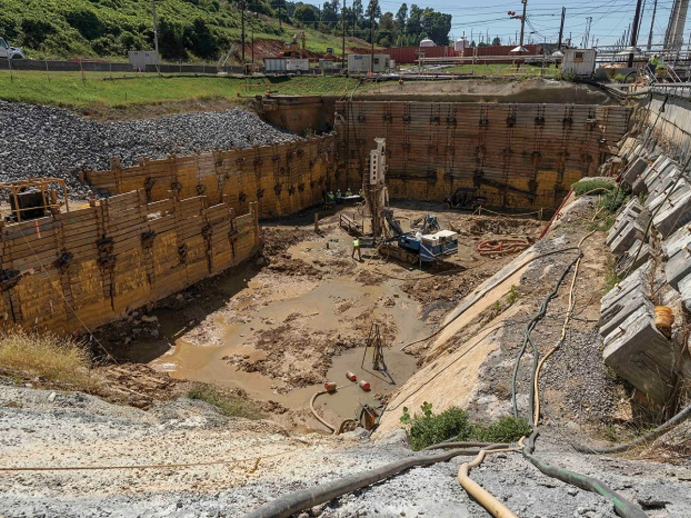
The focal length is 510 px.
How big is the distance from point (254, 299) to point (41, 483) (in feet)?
41.6

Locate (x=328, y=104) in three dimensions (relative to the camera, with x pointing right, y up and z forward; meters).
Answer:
(-1.11, 9.89, 32.37)

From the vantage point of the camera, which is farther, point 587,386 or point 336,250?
point 336,250

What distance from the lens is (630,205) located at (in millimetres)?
12358

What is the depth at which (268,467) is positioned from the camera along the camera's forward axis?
5561 millimetres

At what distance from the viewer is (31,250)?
40.6ft

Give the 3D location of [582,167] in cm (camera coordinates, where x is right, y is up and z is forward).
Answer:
(1206, 463, 2592)

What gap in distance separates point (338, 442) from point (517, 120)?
2344cm

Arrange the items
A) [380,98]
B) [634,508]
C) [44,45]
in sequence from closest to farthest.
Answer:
[634,508] → [380,98] → [44,45]

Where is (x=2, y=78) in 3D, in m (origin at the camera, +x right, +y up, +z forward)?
(-15.86, 8.35, 23.25)

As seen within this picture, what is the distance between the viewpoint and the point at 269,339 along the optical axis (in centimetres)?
1484

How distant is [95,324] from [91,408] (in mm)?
6657

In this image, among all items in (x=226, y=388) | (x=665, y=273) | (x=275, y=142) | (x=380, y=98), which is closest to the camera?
(x=665, y=273)

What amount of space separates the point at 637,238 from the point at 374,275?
10237 millimetres

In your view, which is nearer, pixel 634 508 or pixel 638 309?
pixel 634 508

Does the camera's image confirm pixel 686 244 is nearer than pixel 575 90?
Yes

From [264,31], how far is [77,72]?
153 feet

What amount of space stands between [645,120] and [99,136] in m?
22.4

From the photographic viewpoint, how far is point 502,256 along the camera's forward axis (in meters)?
20.5

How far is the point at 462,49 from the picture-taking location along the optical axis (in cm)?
4932

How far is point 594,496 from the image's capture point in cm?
398

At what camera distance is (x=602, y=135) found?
25.1 meters

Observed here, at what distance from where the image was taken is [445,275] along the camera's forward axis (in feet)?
62.9
